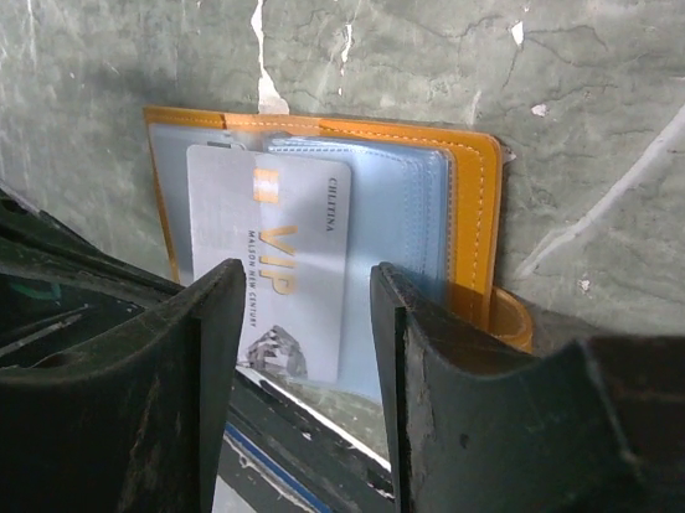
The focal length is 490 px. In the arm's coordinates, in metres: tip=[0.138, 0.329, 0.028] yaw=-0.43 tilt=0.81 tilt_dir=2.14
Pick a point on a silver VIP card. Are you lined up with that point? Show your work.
Silver VIP card: pixel (266, 210)
Where the gripper would land if lowered vertically: (338, 253)
Gap right in the picture ~ -0.031 m
Gap up in the picture ~ 0.006 m
Picture right, in the arm's axes = (cos(yaw), sin(yaw)) = (cos(-0.43), sin(-0.43)) = (0.909, -0.417)
Picture up, in the arm's axes = (-sin(yaw), cos(yaw)) = (0.417, 0.909)
Move = gap right * picture right + gap up * picture up = -0.031 * (0.909, -0.417) + 0.006 * (0.417, 0.909) = (-0.026, 0.018) m
Target = tip + move = (0.138, 0.329) + (-0.026, 0.018) = (0.112, 0.347) m
Length of the move = sqrt((-0.026)**2 + 0.018**2) = 0.032 m
Lined up (within 0.02 m)? 0.032 >= 0.02, so no
